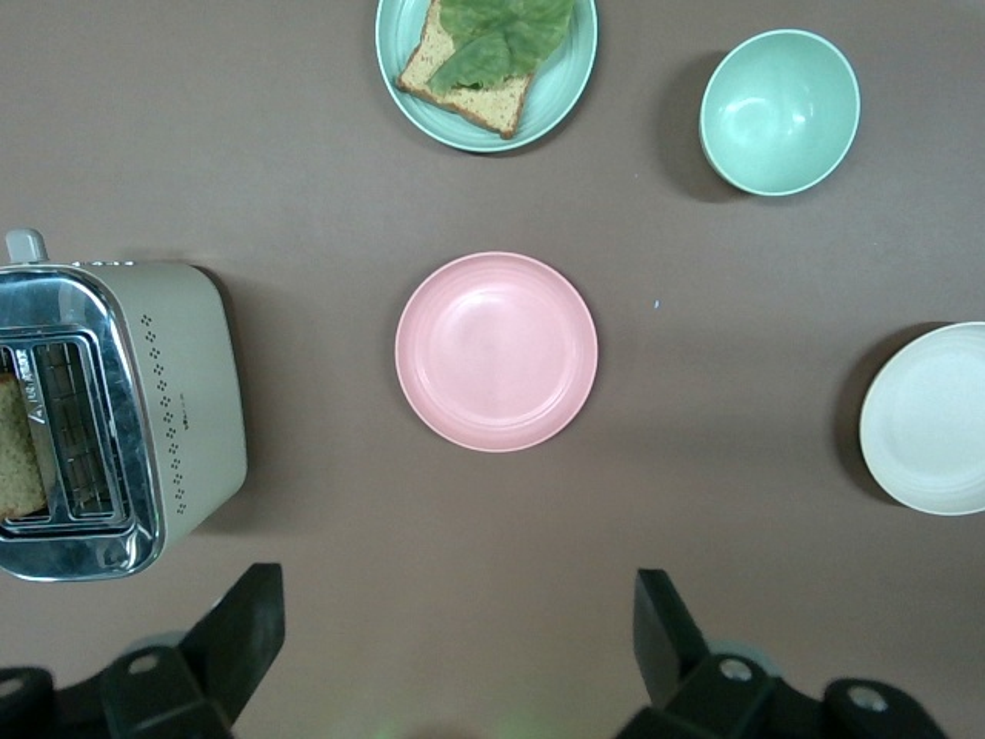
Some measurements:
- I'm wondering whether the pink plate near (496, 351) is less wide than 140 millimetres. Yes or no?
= No.
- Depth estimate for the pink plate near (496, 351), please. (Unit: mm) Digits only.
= 605
